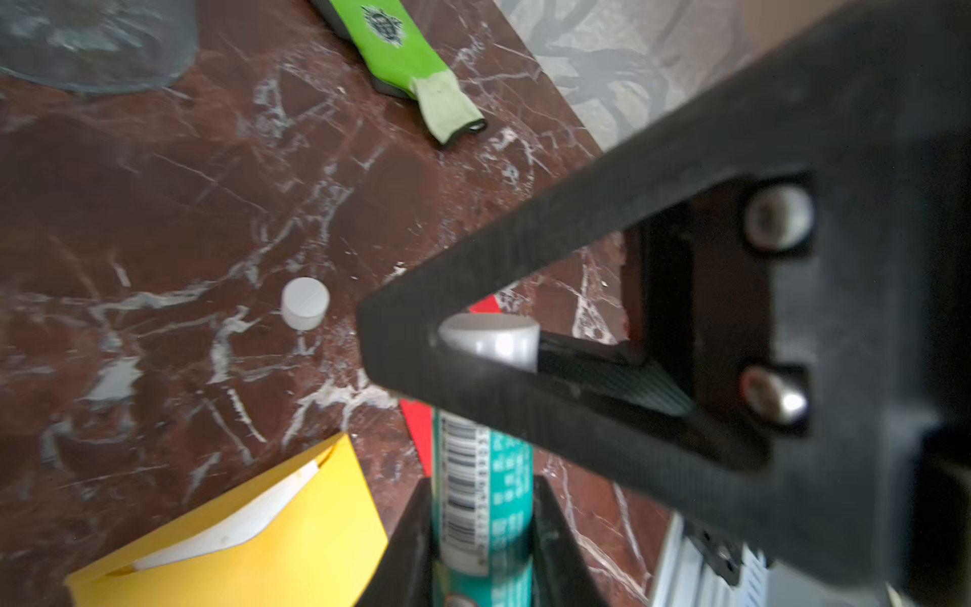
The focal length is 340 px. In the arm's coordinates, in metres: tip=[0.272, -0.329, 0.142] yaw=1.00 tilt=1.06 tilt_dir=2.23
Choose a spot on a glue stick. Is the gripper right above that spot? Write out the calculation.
Glue stick: pixel (481, 474)
Where the gripper would land: (483, 494)
Gap right in the picture: about -0.019 m
Gap up in the picture: about 0.003 m
Picture right, in the arm's axes = (cos(yaw), sin(yaw)) = (cos(1.00), sin(1.00)) = (0.540, 0.841)
Picture up, in the arm's axes = (-sin(yaw), cos(yaw)) = (-0.841, 0.540)
Move = gap right * picture right + gap up * picture up = -0.019 * (0.540, 0.841) + 0.003 * (-0.841, 0.540) = (-0.013, -0.014) m
New position = tip + move = (0.272, -0.329) + (-0.013, -0.014) = (0.259, -0.343) m
Length of the move = sqrt((-0.013)^2 + (-0.014)^2) = 0.019 m
Lined up (within 0.02 m)? 0.019 < 0.02, so yes
